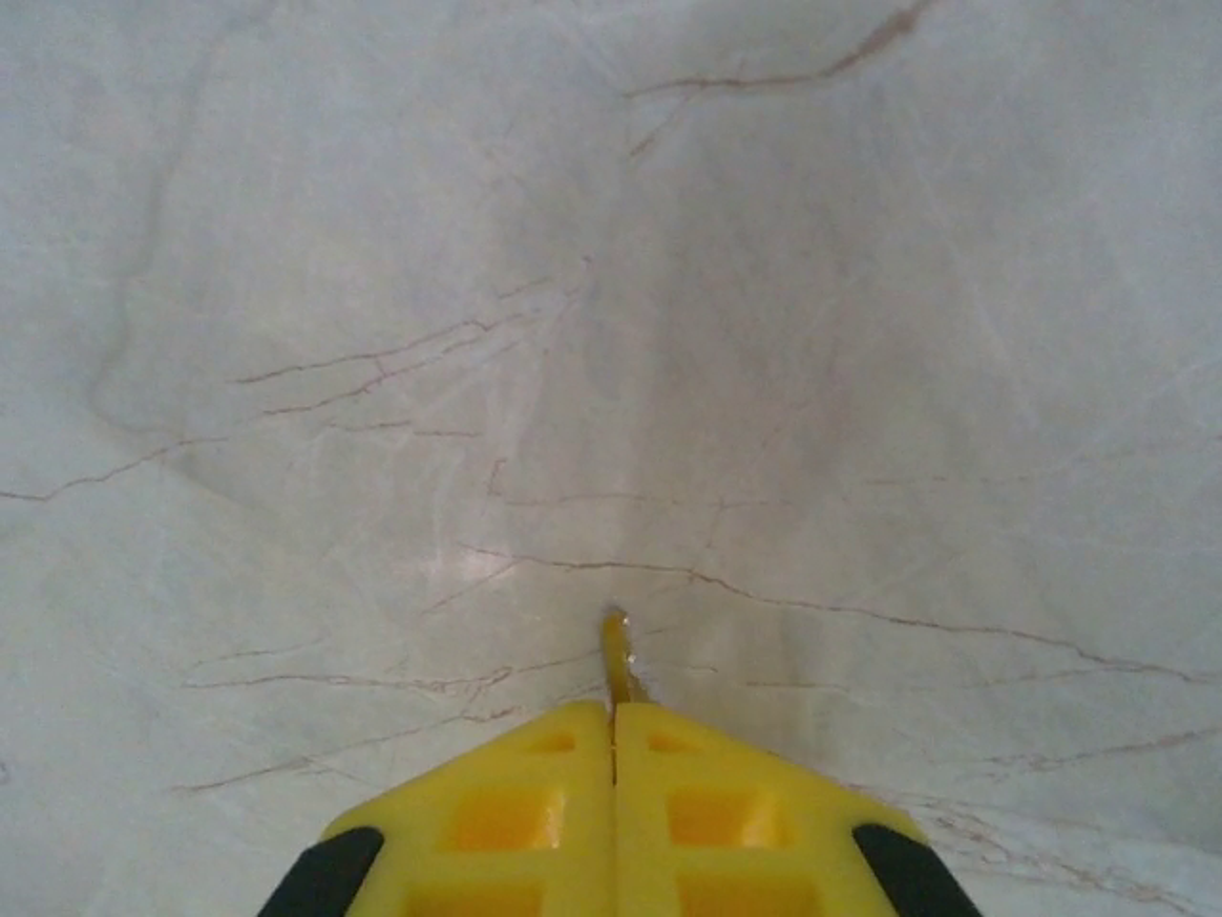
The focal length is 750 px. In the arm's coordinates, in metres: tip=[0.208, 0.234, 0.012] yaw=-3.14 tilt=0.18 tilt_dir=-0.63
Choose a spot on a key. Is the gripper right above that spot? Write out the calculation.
Key: pixel (615, 656)
Where the gripper would land: (618, 720)
Gap right in the picture ~ 0.000 m
Gap up in the picture ~ 0.010 m
Picture right, in the arm's axes = (cos(yaw), sin(yaw)) = (cos(-3.14), sin(-3.14)) = (-1.000, -0.002)
Picture up, in the arm's axes = (-sin(yaw), cos(yaw)) = (0.002, -1.000)
Move = gap right * picture right + gap up * picture up = 0.000 * (-1.000, -0.002) + 0.010 * (0.002, -1.000) = (0.000, -0.010) m
New position = tip + move = (0.208, 0.234) + (0.000, -0.010) = (0.208, 0.224) m
Distance to move = sqrt(0.000**2 + (-0.010)**2) = 0.010 m
Lined up (within 0.02 m)? 0.010 < 0.02, so yes
